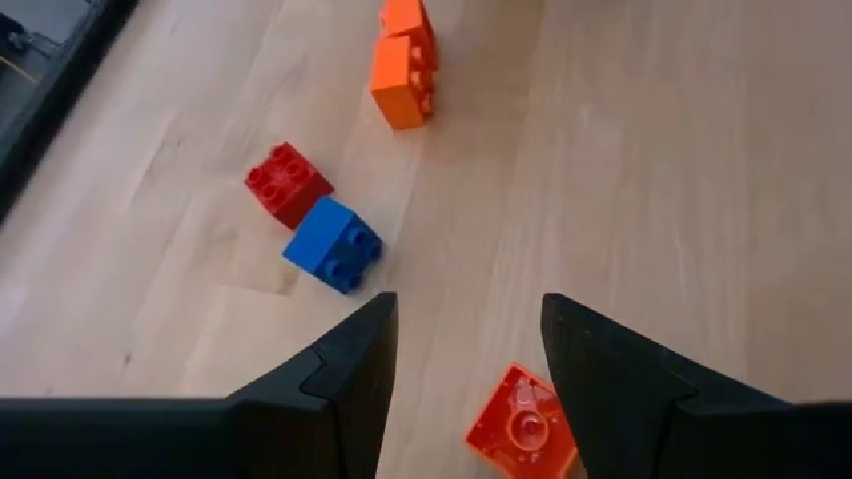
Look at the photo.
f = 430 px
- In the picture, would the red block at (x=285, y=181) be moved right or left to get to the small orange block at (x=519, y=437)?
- Right
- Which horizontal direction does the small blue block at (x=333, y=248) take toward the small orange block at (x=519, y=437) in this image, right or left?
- Right
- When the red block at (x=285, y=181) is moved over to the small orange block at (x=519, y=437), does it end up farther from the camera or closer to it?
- Closer
